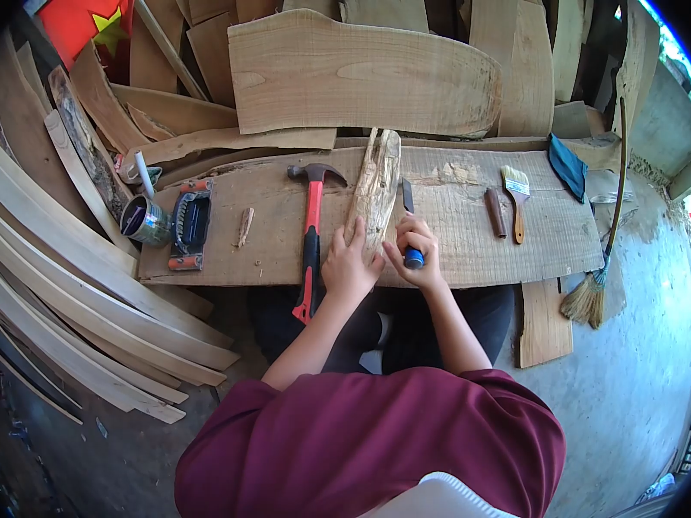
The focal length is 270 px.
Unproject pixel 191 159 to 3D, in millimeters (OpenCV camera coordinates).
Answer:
(-456, -303, 657)

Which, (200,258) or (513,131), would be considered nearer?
(200,258)

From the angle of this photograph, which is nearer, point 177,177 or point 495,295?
point 495,295

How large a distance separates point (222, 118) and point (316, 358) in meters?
0.649

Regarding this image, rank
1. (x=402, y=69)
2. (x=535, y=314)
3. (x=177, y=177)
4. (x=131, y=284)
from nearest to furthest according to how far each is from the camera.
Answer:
(x=402, y=69) < (x=131, y=284) < (x=177, y=177) < (x=535, y=314)

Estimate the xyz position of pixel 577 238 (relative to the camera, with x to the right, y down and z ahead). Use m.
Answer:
(0.606, -0.060, 0.491)

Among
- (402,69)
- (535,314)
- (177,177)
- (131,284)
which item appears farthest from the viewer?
(535,314)

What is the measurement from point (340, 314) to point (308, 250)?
14.5 centimetres

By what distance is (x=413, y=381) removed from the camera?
28.2 cm

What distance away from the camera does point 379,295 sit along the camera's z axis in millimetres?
692

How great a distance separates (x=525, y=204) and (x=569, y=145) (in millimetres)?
360

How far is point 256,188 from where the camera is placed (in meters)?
0.563

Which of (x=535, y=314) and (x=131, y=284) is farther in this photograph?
(x=535, y=314)

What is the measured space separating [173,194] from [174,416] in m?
0.748

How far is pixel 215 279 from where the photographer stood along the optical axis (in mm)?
529

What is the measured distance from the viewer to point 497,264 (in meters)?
0.492

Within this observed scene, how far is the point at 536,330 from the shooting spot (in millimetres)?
697

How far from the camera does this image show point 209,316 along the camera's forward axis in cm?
81.4

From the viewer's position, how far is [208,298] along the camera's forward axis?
81.1 centimetres

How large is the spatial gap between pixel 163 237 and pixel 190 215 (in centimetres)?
9.5

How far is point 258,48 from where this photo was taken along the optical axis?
41.3 cm

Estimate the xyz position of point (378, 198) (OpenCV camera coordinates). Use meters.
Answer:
(0.064, -0.117, 0.503)

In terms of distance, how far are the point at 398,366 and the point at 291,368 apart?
0.976ft
